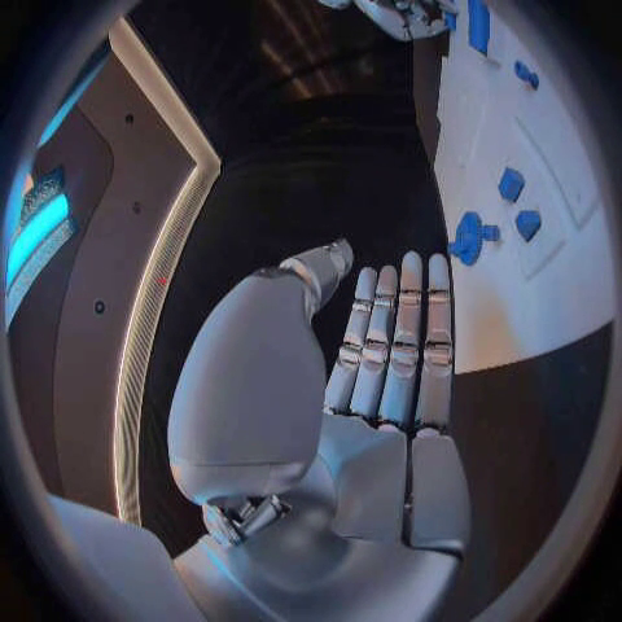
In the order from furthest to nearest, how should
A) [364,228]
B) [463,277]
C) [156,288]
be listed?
[156,288] → [364,228] → [463,277]

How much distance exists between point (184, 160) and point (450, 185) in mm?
1996

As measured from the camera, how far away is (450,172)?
0.225 m

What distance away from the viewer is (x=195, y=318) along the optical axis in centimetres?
92.8

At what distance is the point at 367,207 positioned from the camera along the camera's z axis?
0.748 meters

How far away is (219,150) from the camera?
4.394 feet

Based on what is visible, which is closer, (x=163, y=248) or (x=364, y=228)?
(x=364, y=228)

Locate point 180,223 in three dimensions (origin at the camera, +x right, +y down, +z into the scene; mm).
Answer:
(-1143, -614, 1196)

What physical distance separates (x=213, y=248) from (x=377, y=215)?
1.018 metres

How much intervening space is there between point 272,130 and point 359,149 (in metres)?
0.788

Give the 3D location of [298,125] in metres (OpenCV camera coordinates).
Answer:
(-0.112, -1.178, 1.084)

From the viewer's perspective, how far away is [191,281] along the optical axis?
1.037 m

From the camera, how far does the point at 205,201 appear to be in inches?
52.09

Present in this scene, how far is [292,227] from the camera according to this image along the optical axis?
855 mm

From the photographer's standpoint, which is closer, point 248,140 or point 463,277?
point 463,277

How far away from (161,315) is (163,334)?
17.1cm

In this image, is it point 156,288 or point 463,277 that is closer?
point 463,277

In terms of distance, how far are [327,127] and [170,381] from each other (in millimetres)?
1774

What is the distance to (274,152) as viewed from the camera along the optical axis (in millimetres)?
1150

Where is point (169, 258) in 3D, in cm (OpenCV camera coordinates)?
(-117.0, -34.9, 112.5)

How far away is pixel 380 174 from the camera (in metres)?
0.776

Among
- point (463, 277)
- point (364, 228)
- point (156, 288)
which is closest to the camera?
point (463, 277)

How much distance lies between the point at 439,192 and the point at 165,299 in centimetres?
168.0
